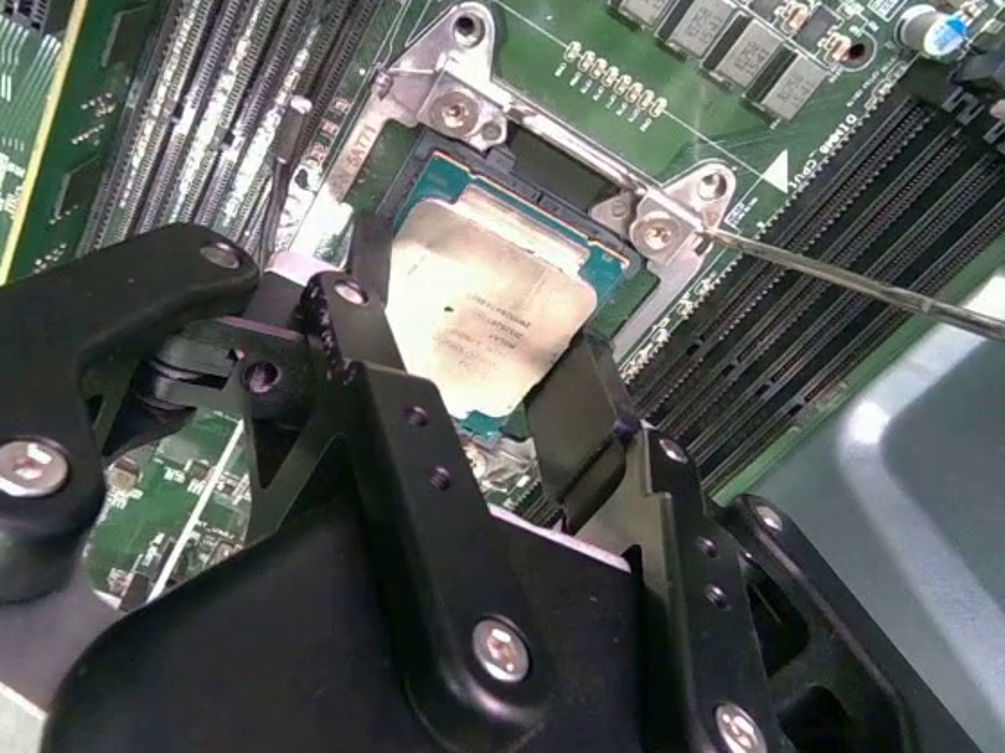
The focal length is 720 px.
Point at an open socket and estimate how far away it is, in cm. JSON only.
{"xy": [574, 187], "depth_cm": 14.1}
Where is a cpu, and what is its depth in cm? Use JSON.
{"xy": [484, 318], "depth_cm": 15.0}
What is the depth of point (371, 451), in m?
0.082
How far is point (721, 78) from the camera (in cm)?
12.7
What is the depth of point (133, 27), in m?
0.118
